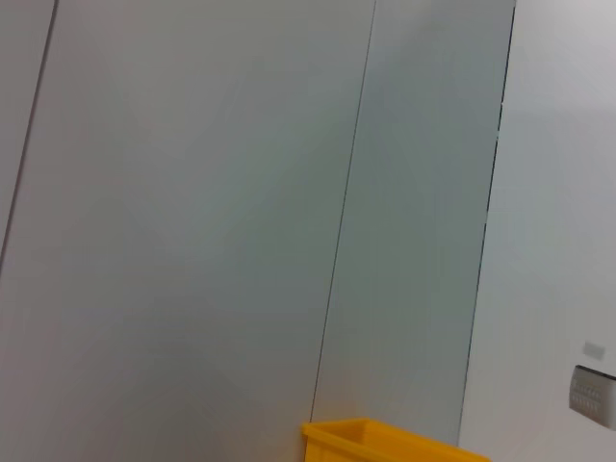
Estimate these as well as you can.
> Point (x=528, y=277): less than 43 cm from camera?
no
> Depth to point (x=433, y=206), please. Answer in centimetres. Reply in plain English.
Around 92.1 cm.
> How far off is point (x=435, y=33) from whoever took this picture? Answer in centimetres. Reply in plain English.
Its depth is about 89.3 cm.
> I want to know how far point (x=528, y=277) is from point (x=433, y=177). Answer in centimetres. Reply in plain English.
Somewhere around 25.9 cm.
> How far is point (x=469, y=406) located from point (x=335, y=364)? Answer in centimetres. Reply in plain English.
Around 38.3 cm, point to point.
